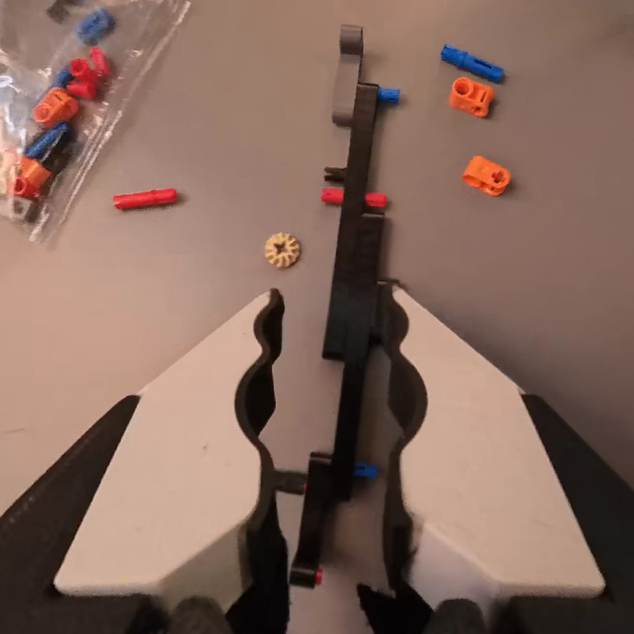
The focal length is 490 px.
The point at (210,155) and the point at (21,544): which one is nearer to the camera?
Answer: The point at (21,544)
Tell me the distance from the viewpoint to the point at (208,490). (in centimetres)
Answer: Approximately 7.4 cm
So how far away from us is the point at (272,204) in this picture, in centimetres?
Answer: Approximately 19.0 cm
For this image, determine the depth of the point at (431,86). (in centimetres)
Answer: Approximately 19.1 cm
The point at (567,43) is less than 10 cm from camera, true? (yes/no)
Answer: No
Please estimate how far the point at (210,155) lies from the point at (21,544). (in centimetres)
Answer: Approximately 15.8 cm
Let me check the distance from the point at (431,86) to the point at (208,490). (in centimetres)
Answer: Approximately 17.4 cm
